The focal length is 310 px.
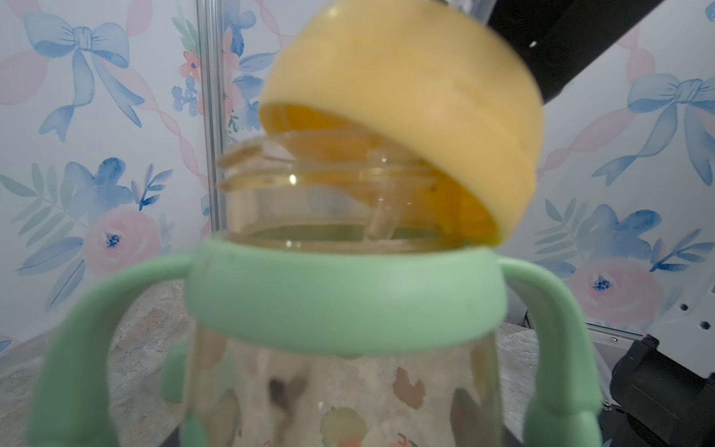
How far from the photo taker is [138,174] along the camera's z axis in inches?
22.25

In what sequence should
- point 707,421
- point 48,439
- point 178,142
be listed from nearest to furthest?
point 48,439 < point 707,421 < point 178,142

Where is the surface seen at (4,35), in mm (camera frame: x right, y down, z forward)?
(-447, -223, 368)

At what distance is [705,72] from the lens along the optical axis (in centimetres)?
45.2

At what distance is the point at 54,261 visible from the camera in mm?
450

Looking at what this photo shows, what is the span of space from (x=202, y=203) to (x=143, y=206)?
0.153m

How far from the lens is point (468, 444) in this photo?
0.202 ft

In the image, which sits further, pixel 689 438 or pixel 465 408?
pixel 689 438

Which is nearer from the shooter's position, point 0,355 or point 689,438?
point 689,438

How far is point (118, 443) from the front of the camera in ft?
0.217

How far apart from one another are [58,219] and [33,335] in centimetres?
16.5

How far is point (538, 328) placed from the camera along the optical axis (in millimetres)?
78

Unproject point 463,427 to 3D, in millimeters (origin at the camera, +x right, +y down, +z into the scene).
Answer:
(21, 38, 61)

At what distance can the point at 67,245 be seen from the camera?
0.465 m

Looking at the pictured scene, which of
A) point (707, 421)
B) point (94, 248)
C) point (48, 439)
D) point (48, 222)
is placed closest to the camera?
point (48, 439)

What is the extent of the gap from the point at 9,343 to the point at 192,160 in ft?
1.371

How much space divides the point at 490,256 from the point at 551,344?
33mm

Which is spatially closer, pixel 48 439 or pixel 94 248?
pixel 48 439

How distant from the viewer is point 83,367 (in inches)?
2.26

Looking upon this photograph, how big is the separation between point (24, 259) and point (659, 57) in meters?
0.943

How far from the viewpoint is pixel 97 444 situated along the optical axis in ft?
0.201

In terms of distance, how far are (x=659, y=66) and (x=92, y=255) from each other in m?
0.920

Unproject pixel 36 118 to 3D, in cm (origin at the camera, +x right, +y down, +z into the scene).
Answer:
(-45.0, -13.7, 40.8)
